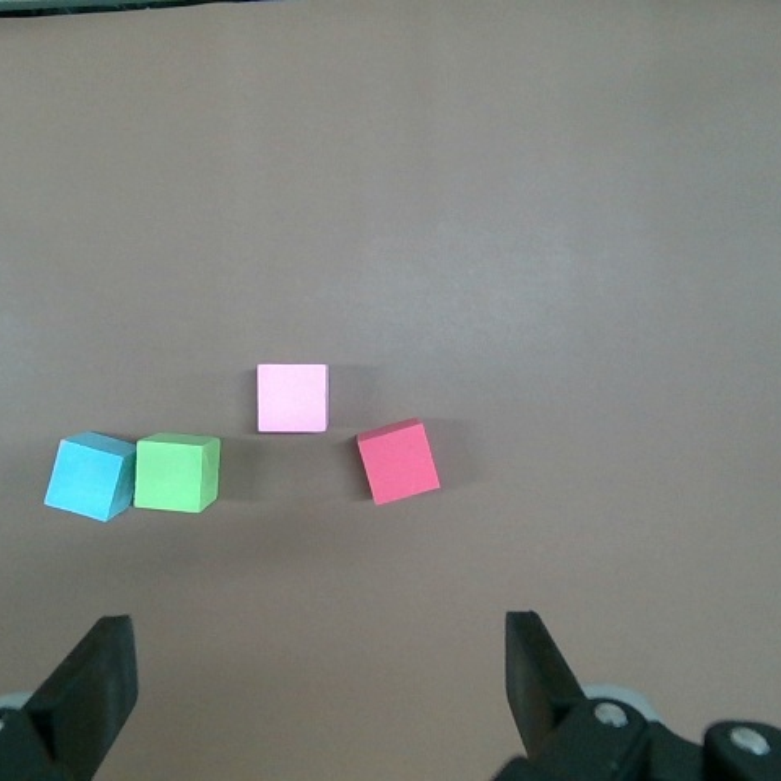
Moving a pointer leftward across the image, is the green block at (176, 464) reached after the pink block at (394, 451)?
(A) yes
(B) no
(A)
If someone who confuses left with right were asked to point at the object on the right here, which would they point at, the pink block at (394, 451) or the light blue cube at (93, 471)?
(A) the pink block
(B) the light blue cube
(B)
